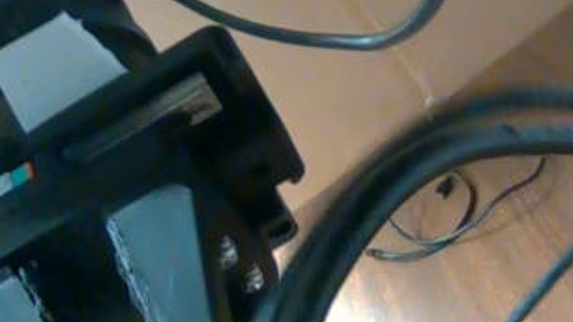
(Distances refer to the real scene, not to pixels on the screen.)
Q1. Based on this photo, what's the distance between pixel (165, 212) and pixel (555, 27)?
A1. 37 inches

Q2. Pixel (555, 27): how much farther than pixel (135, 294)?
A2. 32 inches

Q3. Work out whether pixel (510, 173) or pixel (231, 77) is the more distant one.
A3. pixel (510, 173)

